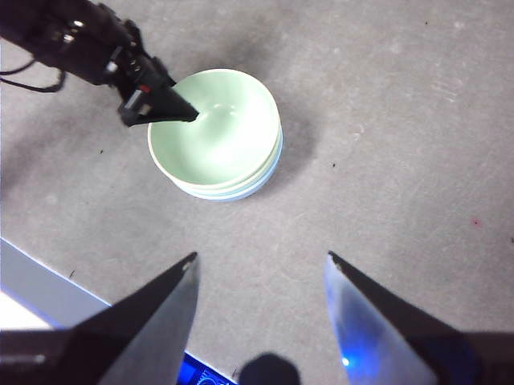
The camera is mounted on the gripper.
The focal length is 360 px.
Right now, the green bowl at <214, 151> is 314 mm from the gripper tips.
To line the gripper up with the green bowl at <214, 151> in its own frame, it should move 57 mm left and 40 mm down.
